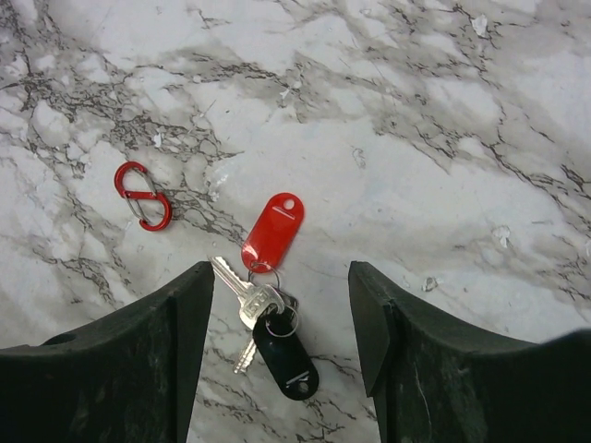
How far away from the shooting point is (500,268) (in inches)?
7.30

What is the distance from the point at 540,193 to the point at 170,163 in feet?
0.693

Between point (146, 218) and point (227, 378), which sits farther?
point (146, 218)

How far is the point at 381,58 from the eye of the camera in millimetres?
214

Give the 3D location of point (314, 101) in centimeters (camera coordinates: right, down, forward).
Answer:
(1.0, -7.2, 21.7)

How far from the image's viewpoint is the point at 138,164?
0.737ft

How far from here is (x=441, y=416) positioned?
0.064 metres

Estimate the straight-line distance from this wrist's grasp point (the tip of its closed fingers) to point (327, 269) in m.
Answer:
0.057

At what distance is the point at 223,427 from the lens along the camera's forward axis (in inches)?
7.76

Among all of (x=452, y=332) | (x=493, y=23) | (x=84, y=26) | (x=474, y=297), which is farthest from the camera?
(x=84, y=26)

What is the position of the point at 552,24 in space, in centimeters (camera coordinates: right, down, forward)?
(14.2, -11.1, 20.0)

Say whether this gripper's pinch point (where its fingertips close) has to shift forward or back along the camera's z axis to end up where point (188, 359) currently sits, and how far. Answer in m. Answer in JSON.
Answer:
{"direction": "back", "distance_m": 0.037}

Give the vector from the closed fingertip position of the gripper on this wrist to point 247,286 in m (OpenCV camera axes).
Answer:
(-0.021, 0.017, 0.055)

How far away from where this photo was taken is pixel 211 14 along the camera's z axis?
0.239 metres

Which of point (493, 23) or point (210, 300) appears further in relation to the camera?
point (493, 23)

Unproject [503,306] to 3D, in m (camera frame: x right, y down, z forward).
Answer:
(0.105, 0.042, 0.182)

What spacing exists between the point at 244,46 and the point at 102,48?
103 mm

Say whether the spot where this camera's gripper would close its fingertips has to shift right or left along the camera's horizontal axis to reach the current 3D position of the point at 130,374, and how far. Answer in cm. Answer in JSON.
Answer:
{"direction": "left", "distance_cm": 2.7}

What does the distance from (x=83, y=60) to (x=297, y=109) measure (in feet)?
0.525

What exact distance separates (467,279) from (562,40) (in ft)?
0.467

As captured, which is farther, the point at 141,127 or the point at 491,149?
the point at 141,127

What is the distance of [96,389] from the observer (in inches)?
2.39

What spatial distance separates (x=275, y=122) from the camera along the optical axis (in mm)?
219

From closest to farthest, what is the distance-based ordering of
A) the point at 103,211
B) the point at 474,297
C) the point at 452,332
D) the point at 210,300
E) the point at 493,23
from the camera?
the point at 452,332, the point at 210,300, the point at 474,297, the point at 493,23, the point at 103,211

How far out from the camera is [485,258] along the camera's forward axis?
0.615 feet

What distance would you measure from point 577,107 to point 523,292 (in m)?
0.103

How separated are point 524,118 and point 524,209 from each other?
0.166 feet
